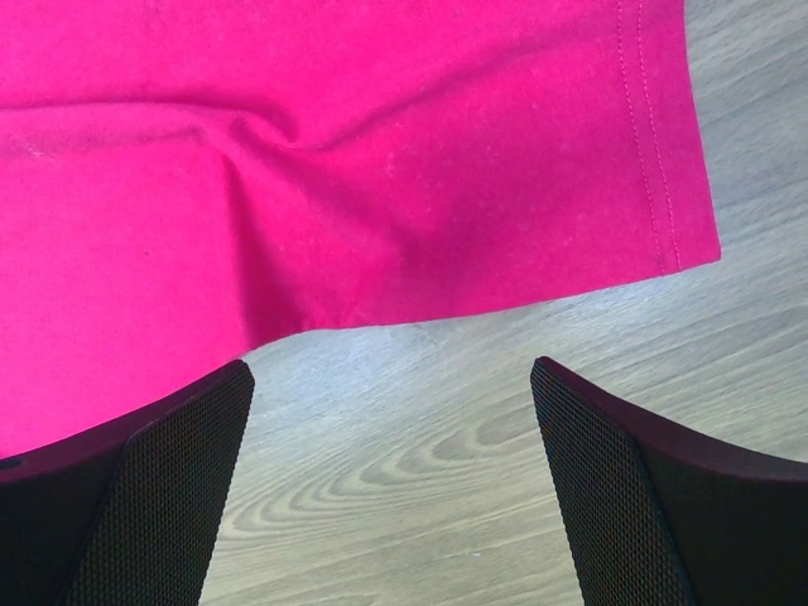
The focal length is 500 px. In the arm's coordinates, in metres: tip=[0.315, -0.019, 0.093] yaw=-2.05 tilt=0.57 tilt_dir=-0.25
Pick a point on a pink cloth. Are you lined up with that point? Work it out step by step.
Pink cloth: pixel (234, 177)
Spot straight below the gripper: (419, 297)
Error right in the picture ≈ -0.079 m
Error up in the picture ≈ 0.052 m
Picture right, in the arm's axes = (cos(yaw), sin(yaw)) = (cos(-2.05), sin(-2.05)) = (-0.461, -0.887)
Picture up, in the arm's axes = (-sin(yaw), cos(yaw)) = (0.887, -0.461)
Move = error right × picture right + error up × picture up = -0.079 × (-0.461, -0.887) + 0.052 × (0.887, -0.461) = (0.083, 0.046) m
Goal = tip + move = (0.315, -0.019) + (0.083, 0.046) = (0.398, 0.027) m
Distance to move = √(0.083² + 0.046²) = 0.095 m
Lined up (within 0.02 m)? 0.095 ≥ 0.02, so no
